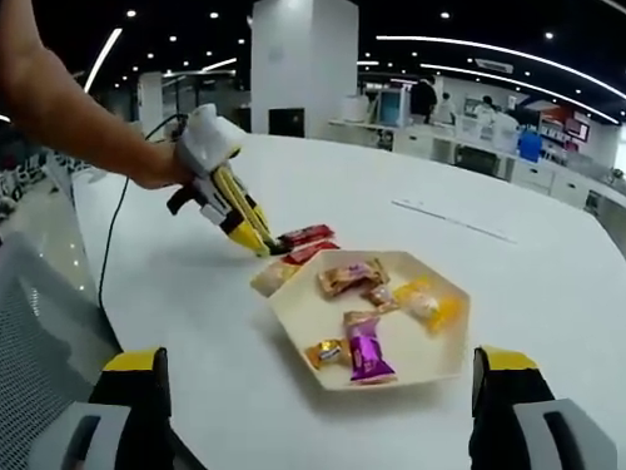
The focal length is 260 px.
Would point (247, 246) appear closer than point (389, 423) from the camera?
No

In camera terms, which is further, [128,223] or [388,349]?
[128,223]

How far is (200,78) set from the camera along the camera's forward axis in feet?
15.62

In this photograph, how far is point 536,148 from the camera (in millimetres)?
1580

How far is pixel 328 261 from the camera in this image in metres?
0.34

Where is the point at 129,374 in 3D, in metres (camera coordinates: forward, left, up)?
(0.067, 0.066, -0.049)

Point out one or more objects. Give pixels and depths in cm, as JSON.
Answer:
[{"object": "tray", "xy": [302, 323], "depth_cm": 27.0}]

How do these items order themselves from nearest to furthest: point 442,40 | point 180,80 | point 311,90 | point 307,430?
point 307,430 → point 311,90 → point 442,40 → point 180,80

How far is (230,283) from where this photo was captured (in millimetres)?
331

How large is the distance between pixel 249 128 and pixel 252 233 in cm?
343.9

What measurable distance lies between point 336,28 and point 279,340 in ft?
11.08

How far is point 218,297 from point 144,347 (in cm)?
11.4

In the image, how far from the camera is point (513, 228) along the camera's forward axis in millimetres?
488

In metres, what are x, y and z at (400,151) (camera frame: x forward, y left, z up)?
(2.361, -0.831, 0.810)

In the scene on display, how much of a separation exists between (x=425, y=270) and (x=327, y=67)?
9.954 ft

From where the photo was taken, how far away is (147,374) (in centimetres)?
7.0

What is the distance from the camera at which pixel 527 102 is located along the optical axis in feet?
12.95

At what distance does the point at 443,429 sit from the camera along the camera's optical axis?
156 millimetres
